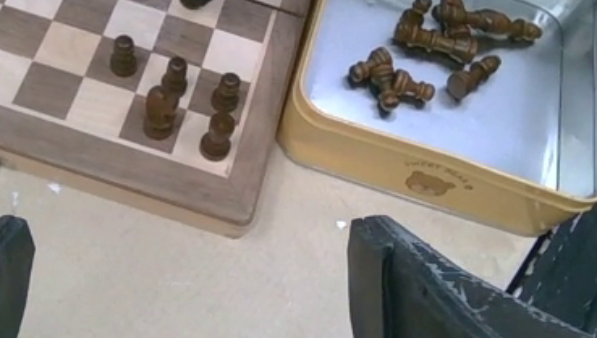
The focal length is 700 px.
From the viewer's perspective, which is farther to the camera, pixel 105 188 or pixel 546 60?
pixel 546 60

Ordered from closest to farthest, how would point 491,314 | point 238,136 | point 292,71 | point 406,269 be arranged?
point 491,314 < point 406,269 < point 238,136 < point 292,71

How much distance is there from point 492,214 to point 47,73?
0.889 feet

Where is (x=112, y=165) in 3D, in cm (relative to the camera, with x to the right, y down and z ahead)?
(-10.0, -0.2, 36.6)

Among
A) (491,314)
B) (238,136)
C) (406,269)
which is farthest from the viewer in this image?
(238,136)

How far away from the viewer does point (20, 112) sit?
1.196ft

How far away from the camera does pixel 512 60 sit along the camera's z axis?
1.621 feet

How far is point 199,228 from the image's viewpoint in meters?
0.390

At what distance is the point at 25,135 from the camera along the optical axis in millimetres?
360

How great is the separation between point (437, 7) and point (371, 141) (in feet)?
0.461

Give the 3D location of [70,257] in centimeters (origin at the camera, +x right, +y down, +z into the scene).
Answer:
(-12.2, 4.7, 36.6)

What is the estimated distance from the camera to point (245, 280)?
0.386 metres

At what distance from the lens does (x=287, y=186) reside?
0.415 meters

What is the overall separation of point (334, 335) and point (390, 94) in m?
0.153

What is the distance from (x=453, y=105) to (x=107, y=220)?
235mm

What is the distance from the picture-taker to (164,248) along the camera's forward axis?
0.381m

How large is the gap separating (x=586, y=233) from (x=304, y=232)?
179 millimetres

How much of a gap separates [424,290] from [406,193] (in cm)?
32.2

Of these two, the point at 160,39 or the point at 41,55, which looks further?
the point at 160,39

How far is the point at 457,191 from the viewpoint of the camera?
41.2 cm

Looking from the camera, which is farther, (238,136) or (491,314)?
(238,136)

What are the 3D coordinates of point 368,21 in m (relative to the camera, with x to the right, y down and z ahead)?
(0.047, -0.101, 0.477)

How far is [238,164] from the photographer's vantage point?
1.262 ft
